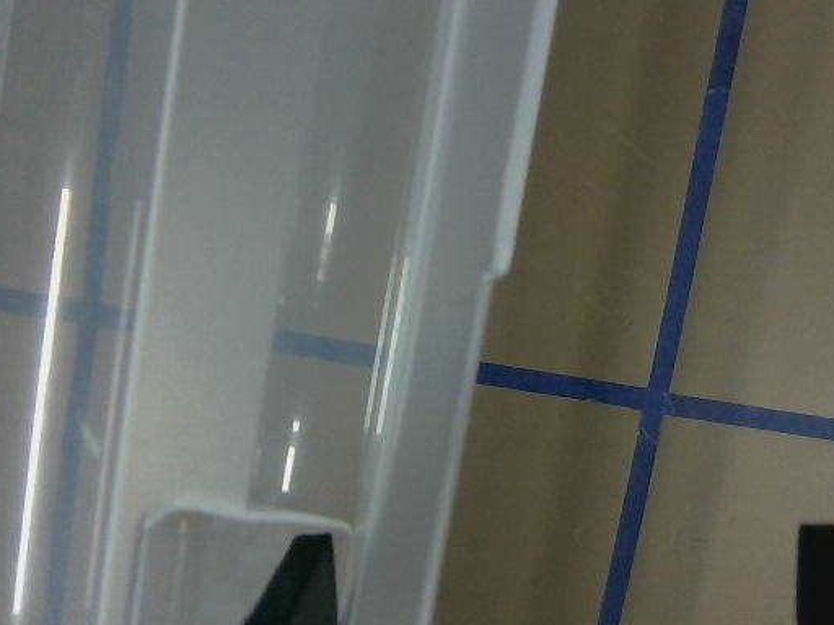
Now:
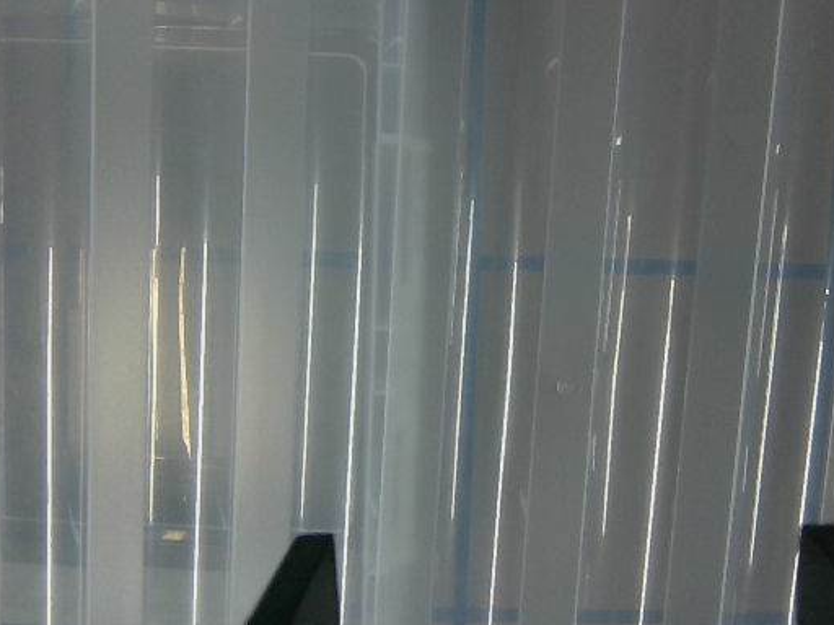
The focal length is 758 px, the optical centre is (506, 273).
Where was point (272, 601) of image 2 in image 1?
on the gripper
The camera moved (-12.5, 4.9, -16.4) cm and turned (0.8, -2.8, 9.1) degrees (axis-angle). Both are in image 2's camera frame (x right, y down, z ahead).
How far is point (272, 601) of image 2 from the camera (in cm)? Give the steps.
Same point in image 1: it moves with the camera, so can't triangulate
Depth by eye ≈ 11.9 cm
